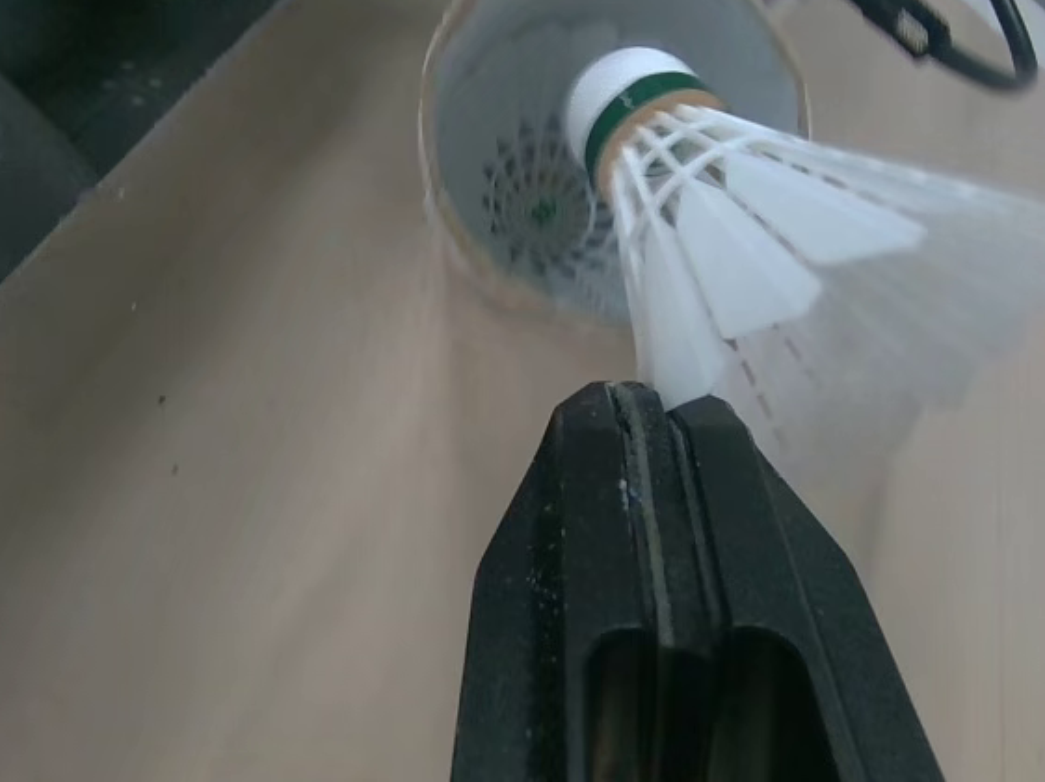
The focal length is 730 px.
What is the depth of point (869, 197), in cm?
9.7
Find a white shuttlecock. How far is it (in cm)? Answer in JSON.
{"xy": [733, 251], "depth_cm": 9.6}
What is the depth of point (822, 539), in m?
0.067
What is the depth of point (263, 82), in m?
0.243
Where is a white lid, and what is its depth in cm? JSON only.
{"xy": [601, 84], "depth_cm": 12.8}
